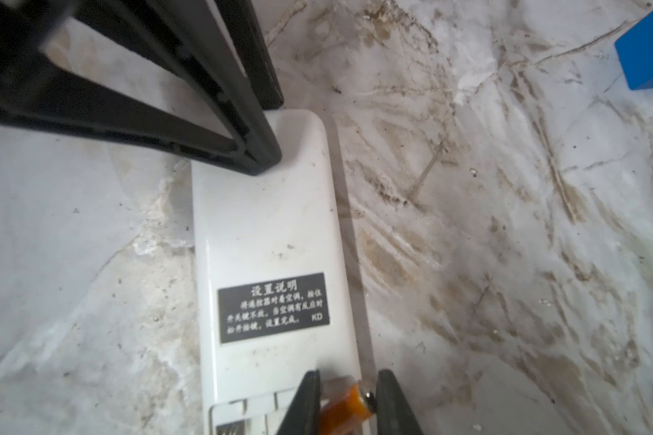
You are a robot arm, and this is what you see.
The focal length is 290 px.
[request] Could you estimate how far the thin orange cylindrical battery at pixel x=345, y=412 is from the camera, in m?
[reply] 0.090 meters
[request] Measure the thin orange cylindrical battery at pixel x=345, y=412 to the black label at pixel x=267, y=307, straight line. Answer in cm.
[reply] 4.0 centimeters
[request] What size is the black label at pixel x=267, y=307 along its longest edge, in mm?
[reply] 37 millimeters
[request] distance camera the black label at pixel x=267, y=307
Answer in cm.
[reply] 10.1 centimeters
